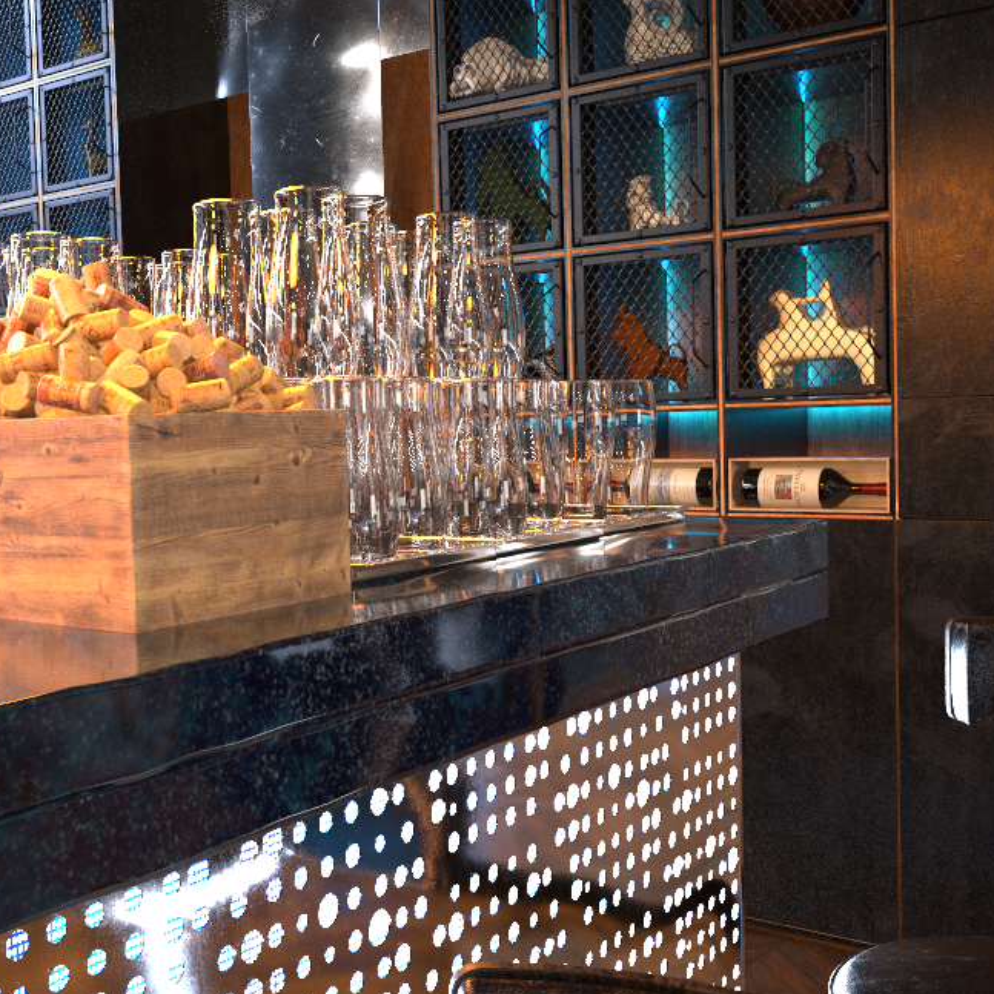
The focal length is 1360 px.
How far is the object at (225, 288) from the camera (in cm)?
158.1
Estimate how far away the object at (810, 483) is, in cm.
340.9
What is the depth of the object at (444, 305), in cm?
173.5
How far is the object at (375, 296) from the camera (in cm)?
158.6
